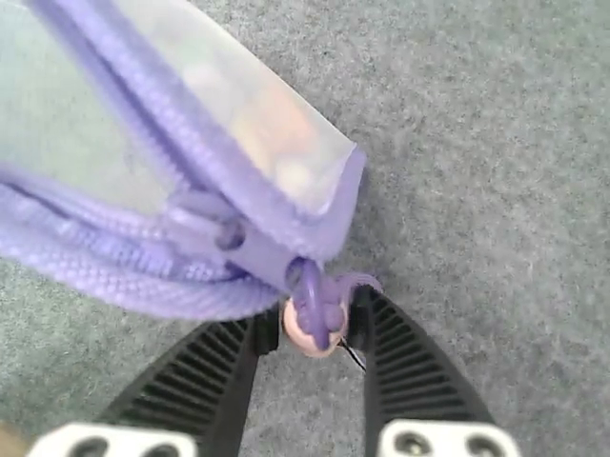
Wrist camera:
how far apart the spot at (365, 49) and the spot at (518, 167)
Measure in centimeters. Use a full sentence.
Answer: The vector from the spot at (365, 49) to the spot at (518, 167) has a length of 11.9 cm.
In this picture, how far from the camera is the spot at (286, 397)? Measure in centimeters. Use a full sentence.
Answer: The distance between the lens and the spot at (286, 397) is 21.7 cm.
Do you think the spot at (393, 43) or the spot at (467, 392) is closer to the camera? Use a full sentence.
Answer: Comparing the spot at (393, 43) and the spot at (467, 392), the smaller distance from the camera belongs to the spot at (467, 392).
What's the camera depth reading for the spot at (365, 49)? Measure in centimeters. Use a full sentence.
Answer: In camera coordinates, the spot at (365, 49) has a depth of 27.7 cm.
What's the range from the camera to the spot at (411, 185)? Measure in centimeters. Use a full sentence.
Answer: The distance between the lens and the spot at (411, 185) is 24.9 cm.
What's the camera depth reading for the spot at (413, 17)? Measure in centimeters. Use a full sentence.
Answer: Along the camera's viewing axis, the spot at (413, 17) is 28.3 cm out.
